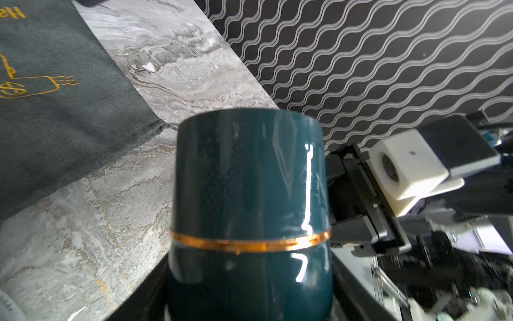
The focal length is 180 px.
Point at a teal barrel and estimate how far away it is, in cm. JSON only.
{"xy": [249, 189], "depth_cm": 5.8}
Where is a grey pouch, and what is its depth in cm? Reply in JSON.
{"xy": [55, 111], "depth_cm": 21.6}
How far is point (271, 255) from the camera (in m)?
0.06
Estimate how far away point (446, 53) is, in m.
0.44
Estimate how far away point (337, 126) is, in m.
0.65
